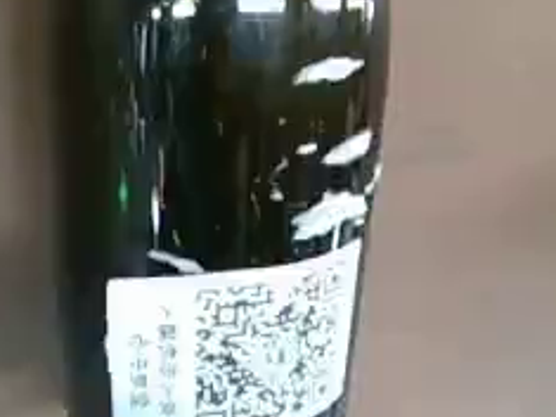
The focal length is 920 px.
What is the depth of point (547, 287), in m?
0.422
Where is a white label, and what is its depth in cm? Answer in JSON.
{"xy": [225, 358], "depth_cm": 22.3}
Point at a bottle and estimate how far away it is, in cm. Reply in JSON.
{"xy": [221, 79], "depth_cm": 19.6}
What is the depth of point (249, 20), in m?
0.194
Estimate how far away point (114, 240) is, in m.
0.214
